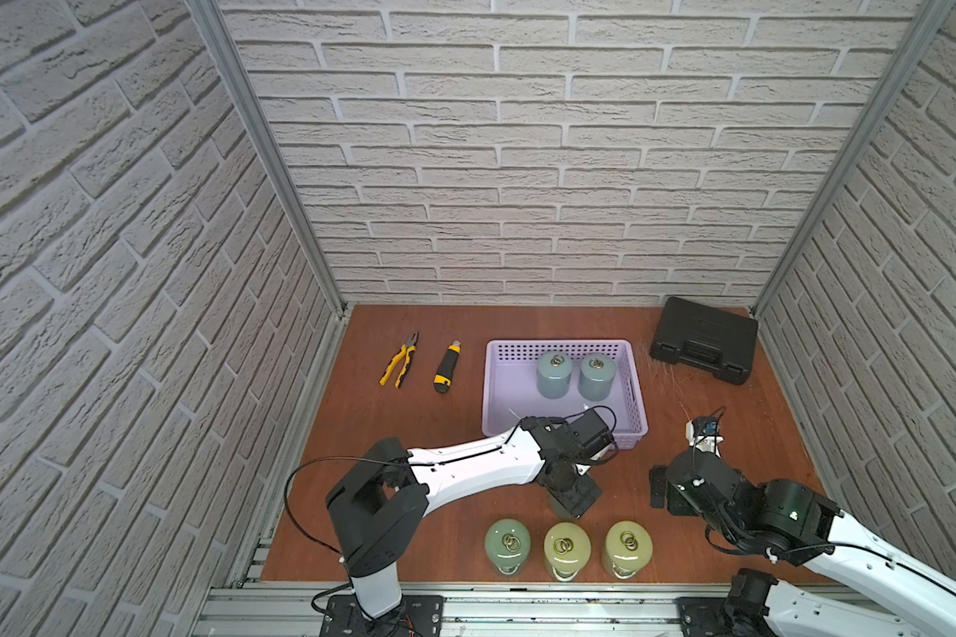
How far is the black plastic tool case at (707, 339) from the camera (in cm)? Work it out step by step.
Opposite edges: (660, 323), (754, 355)
Physical span ≈ 24.2 cm
Span in the image = √((754 - 660)² + (355 - 323)²) = 99 px
Focal length ≈ 440 px
Distance = focal length · physical span / span in the image = 440 · 24.2 / 99 = 107.6 cm
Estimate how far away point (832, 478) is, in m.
0.977
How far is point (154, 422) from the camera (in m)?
0.650
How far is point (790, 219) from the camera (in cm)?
104.9
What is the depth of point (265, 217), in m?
0.927
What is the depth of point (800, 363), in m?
1.101
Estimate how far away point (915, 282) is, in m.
0.768
